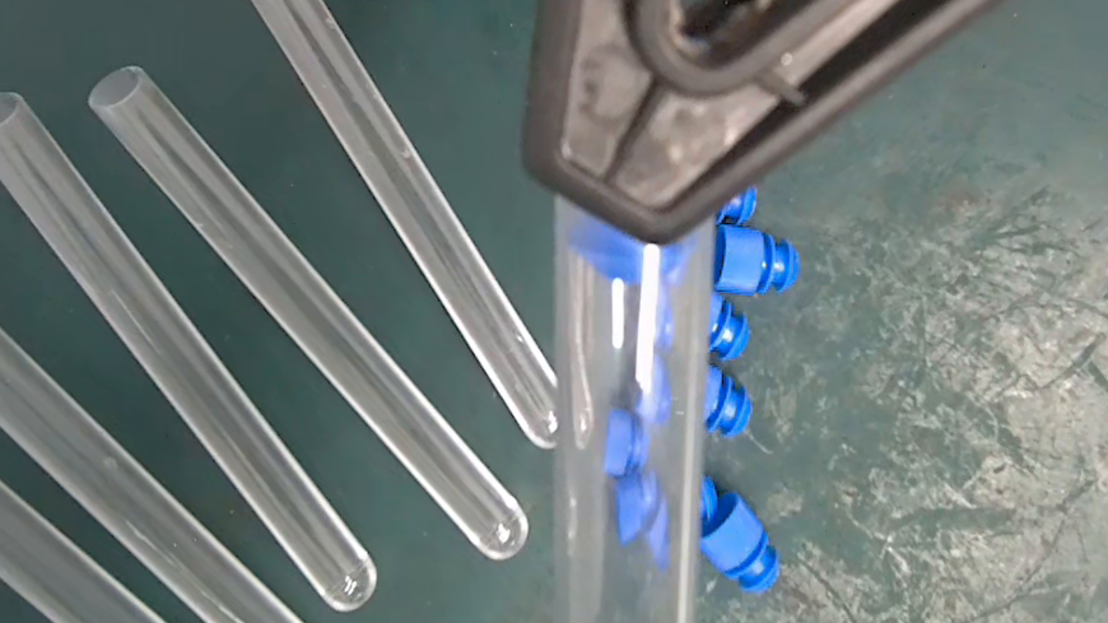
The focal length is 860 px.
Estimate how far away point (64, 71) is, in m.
0.219
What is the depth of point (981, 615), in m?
0.220
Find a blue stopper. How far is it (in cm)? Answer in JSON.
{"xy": [739, 548], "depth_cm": 20.7}
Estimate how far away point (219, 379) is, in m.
0.217
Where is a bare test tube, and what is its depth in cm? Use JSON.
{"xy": [127, 97], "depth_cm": 21.9}
